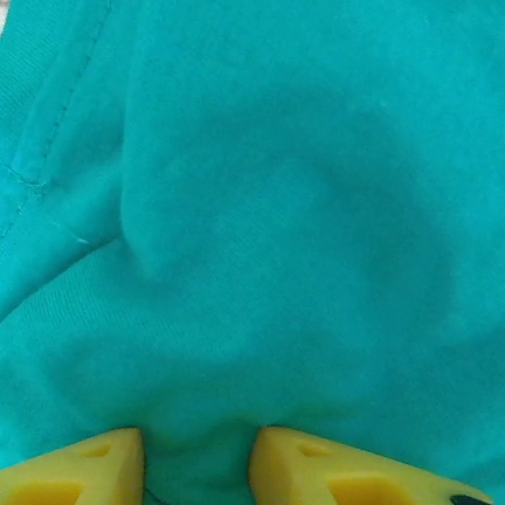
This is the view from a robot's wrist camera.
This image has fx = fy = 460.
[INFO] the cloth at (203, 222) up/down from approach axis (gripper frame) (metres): up by 0.045
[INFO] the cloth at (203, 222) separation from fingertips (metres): 0.047
